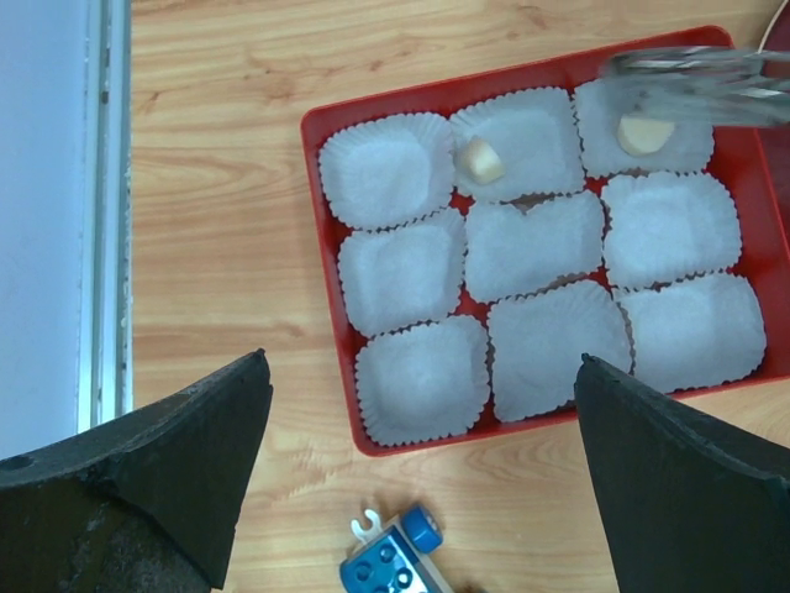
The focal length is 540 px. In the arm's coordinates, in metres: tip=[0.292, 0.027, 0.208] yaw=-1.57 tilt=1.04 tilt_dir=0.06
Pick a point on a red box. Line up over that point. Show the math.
Red box: at (738, 163)
Where the gripper would land: (446, 372)
Offset right in the image ≈ 0.171 m
Offset up in the image ≈ 0.123 m
Image right, in the arm's axes = (cos(yaw), sin(yaw)) = (cos(-1.57), sin(-1.57)) = (0.001, -1.000)
Image up, in the arm's axes = (-sin(yaw), cos(yaw)) = (1.000, 0.001)
Move = offset right × image right + offset up × image up = 0.171 × (0.001, -1.000) + 0.123 × (1.000, 0.001) = (0.123, -0.171) m
Goal = tip + move = (0.292, 0.027) + (0.123, -0.171) = (0.415, -0.144) m
Distance to move = √(0.123² + (-0.171)²) = 0.211 m
Lined up already (within 0.02 m)? 0.211 ≥ 0.02, so no
